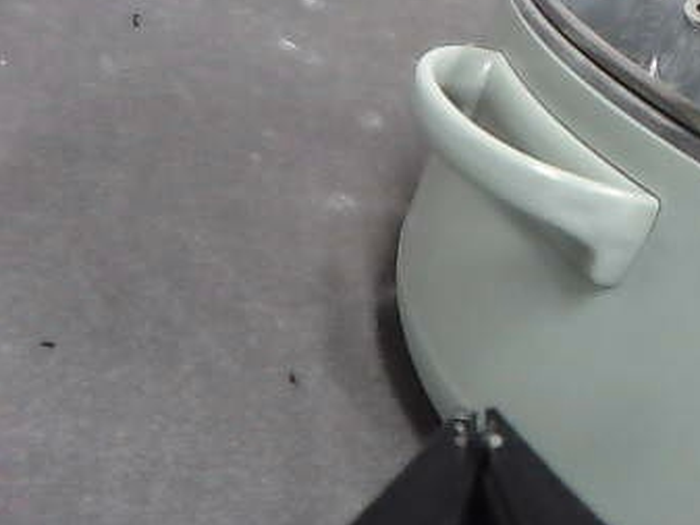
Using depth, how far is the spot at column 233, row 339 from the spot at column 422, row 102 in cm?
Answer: 12.2 cm
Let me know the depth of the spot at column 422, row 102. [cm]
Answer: 22.2 cm
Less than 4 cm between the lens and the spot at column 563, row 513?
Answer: nope
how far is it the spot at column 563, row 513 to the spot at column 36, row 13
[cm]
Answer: 42.9 cm
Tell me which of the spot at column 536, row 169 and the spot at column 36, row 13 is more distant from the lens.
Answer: the spot at column 36, row 13
